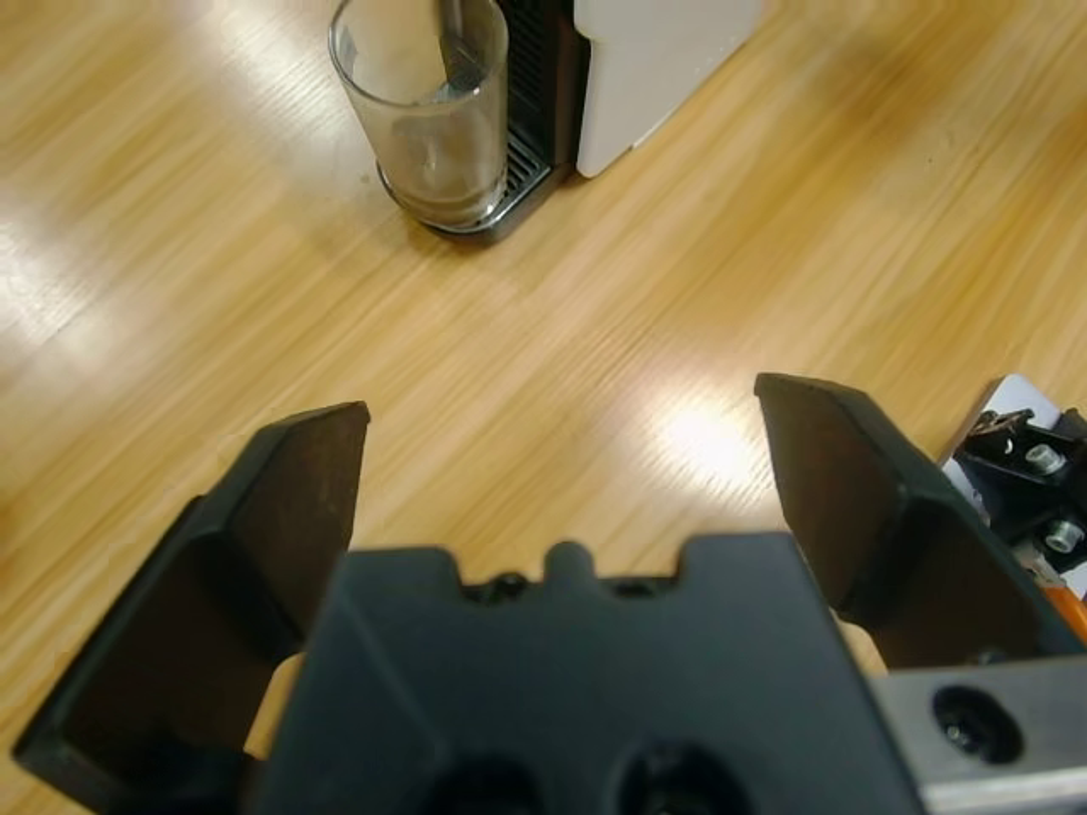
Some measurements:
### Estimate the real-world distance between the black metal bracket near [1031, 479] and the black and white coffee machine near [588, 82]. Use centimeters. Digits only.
30.4

